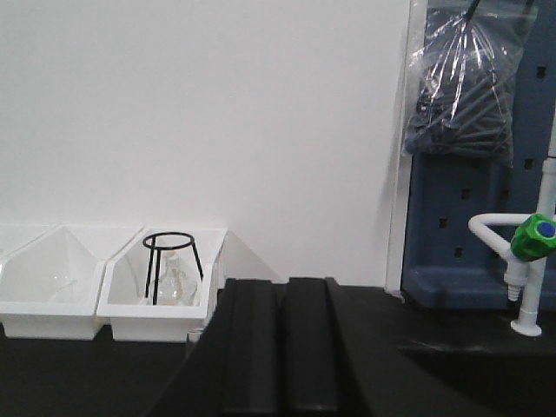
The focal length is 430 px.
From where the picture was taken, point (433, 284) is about 30 in away.
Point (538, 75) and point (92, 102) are 31 in apart.
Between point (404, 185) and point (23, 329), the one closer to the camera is point (23, 329).
